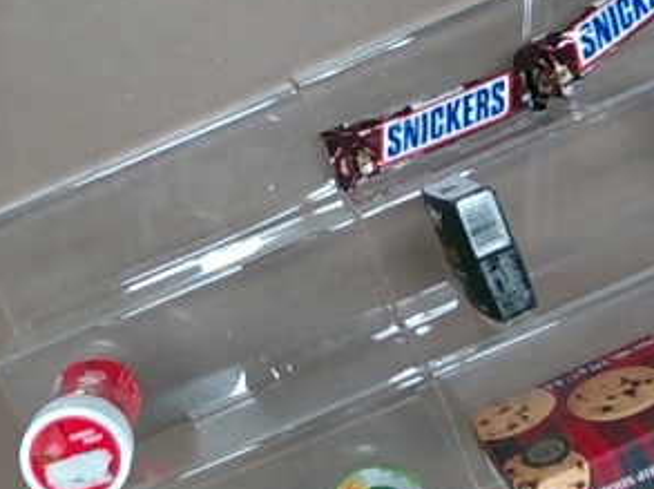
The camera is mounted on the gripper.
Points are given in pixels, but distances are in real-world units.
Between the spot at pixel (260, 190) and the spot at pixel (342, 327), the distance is 107 millimetres.
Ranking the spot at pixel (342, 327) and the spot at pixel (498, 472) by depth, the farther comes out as the spot at pixel (342, 327).
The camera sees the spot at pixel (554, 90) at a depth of 514 millimetres.
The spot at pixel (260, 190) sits 579 millimetres from the camera.
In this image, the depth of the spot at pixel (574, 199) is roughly 610 millimetres.
